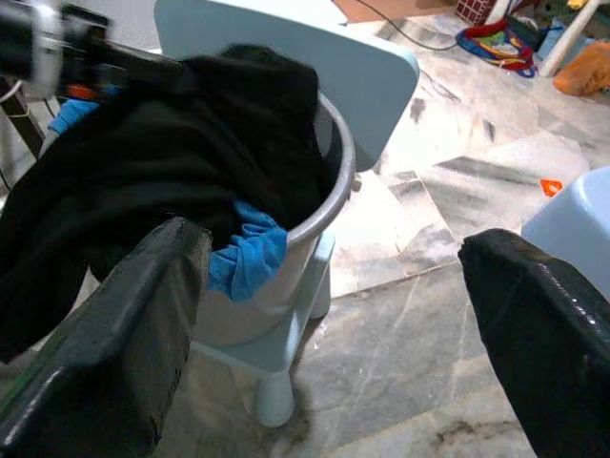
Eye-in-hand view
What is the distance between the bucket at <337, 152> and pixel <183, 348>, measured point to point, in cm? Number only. 39.8
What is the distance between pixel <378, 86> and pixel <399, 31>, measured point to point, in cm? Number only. 137.4
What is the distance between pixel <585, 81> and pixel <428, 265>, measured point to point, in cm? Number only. 104.9
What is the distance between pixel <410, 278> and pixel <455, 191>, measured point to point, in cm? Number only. 34.5
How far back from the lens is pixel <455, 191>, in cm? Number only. 115.2
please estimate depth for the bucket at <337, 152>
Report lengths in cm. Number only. 45.8
